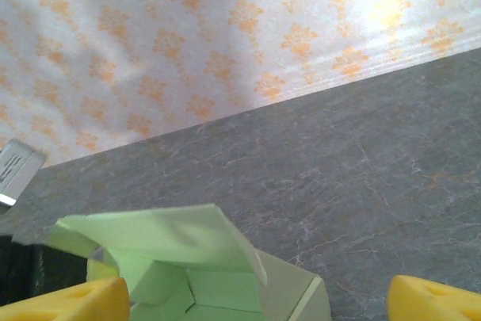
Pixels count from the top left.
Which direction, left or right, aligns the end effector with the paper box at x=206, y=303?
left
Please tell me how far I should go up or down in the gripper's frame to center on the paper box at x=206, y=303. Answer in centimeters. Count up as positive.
-16.2
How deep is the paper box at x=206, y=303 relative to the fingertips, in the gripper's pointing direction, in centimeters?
13.8
